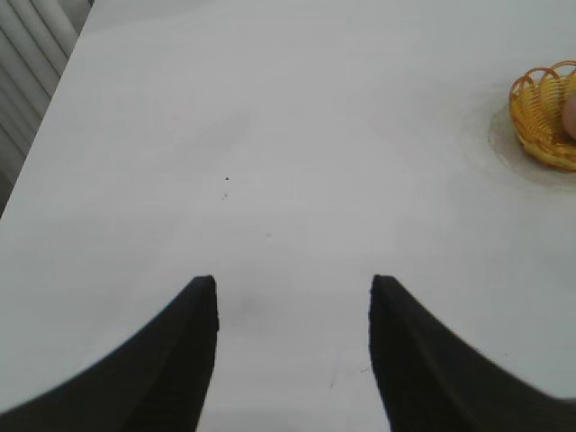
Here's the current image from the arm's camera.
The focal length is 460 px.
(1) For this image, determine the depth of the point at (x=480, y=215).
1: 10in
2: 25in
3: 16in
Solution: 3
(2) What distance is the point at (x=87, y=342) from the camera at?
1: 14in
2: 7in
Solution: 1
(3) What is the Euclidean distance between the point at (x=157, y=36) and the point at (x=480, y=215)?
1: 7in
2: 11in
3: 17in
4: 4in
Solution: 3
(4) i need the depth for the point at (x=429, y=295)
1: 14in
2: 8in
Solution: 1
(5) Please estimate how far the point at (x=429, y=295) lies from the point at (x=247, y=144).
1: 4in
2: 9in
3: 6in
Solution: 2
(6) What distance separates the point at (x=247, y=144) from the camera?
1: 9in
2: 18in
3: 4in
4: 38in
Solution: 2
